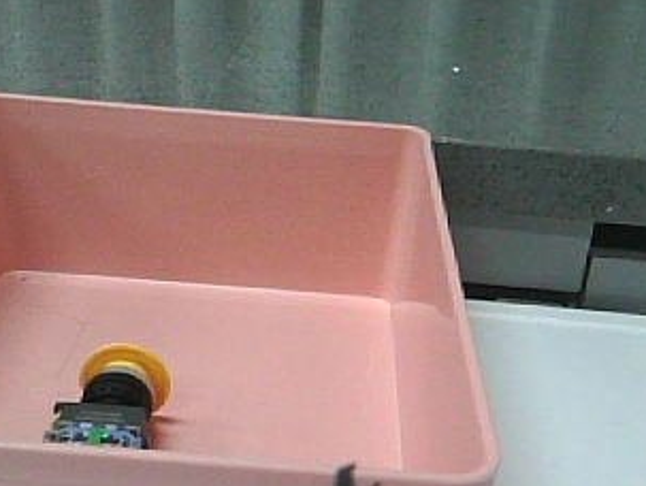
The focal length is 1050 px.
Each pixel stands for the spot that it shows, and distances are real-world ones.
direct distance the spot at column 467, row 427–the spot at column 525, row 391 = 21.3 cm
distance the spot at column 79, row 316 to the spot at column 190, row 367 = 7.6 cm
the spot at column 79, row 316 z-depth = 54.4 cm
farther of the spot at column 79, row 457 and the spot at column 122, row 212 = The spot at column 122, row 212
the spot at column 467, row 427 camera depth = 30.9 cm
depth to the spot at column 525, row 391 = 51.4 cm
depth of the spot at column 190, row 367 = 50.6 cm
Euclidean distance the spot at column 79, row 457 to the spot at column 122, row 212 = 31.3 cm
